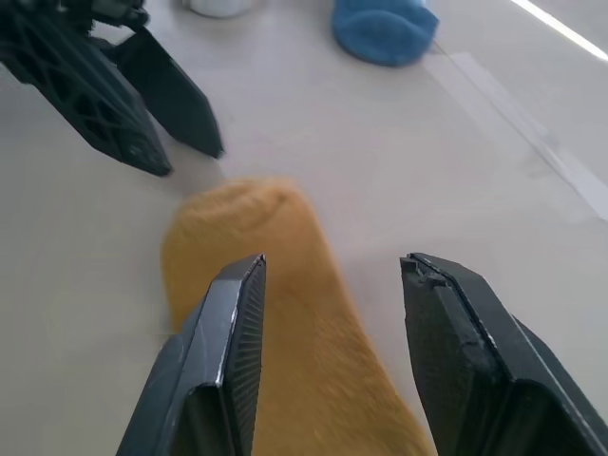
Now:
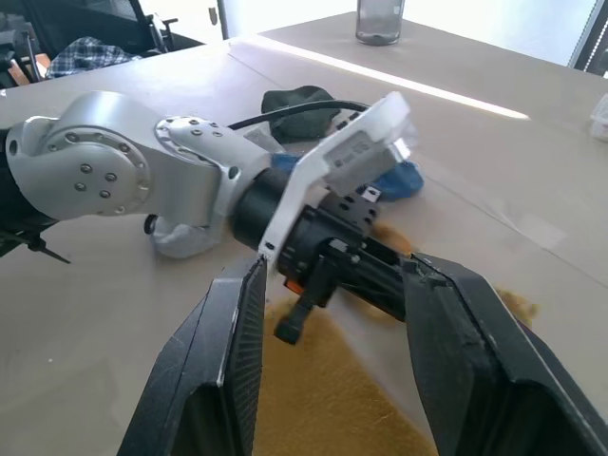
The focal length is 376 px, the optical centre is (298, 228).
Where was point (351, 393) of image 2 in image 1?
[333, 343]
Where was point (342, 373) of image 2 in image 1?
[326, 314]
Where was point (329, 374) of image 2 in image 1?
[308, 311]
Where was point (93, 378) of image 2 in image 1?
out of view
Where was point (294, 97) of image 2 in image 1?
out of view
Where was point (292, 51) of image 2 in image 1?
out of view
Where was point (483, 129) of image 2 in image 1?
[556, 60]
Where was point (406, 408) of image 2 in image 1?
[398, 377]
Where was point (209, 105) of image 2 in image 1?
out of view
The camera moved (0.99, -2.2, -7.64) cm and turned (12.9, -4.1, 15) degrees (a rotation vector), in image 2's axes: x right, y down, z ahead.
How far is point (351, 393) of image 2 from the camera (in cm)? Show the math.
Match in image 1: (333, 343)
Lens distortion: small
Corrected for the turn = (333, 343) rotated by (-12.9, 4.1, -15) degrees = (409, 427)
Parallax in x = 409 − 351 = 58 px
Pixels from centre = 409 − 298 = 111 px
Depth = (focal length × move right − pixels from centre × move ahead) / parallax = (376 × 0.99 − 111 × (-7.64)) / 58 = (372.24 − (-848.04)) / 58 = 1220.28 / 58 = 21.0 cm
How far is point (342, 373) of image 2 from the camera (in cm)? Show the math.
Match in image 1: (326, 314)
Lens distortion: small
Corrected for the turn = (326, 314) rotated by (-12.9, 4.1, -15) degrees = (391, 395)
Parallax in x = 391 − 342 = 49 px
Pixels from centre = 391 − 298 = 93 px
Depth = (focal length × move right − pixels from centre × move ahead) / parallax = (376 × 0.99 − 93 × (-7.64)) / 49 = (372.24 − (-710.52)) / 49 = 1082.76 / 49 = 22.1 cm
